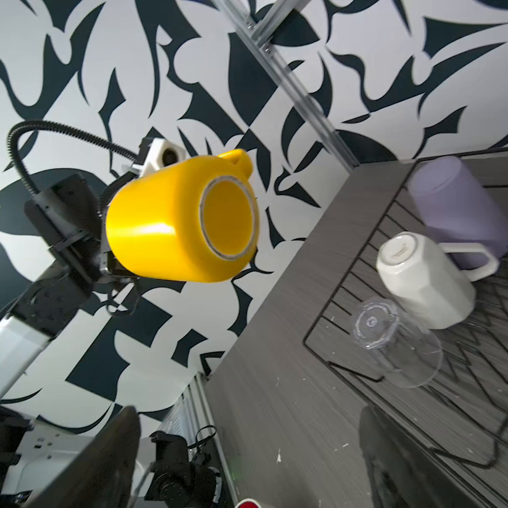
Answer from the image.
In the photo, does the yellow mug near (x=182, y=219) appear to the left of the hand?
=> Yep
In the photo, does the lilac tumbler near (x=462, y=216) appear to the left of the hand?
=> Nope
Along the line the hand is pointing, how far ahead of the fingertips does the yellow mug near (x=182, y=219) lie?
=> About 10.4 cm
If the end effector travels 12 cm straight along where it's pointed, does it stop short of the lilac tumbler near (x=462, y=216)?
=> Yep
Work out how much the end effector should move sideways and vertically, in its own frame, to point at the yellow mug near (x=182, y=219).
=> Left 4.5 cm, up 2.8 cm
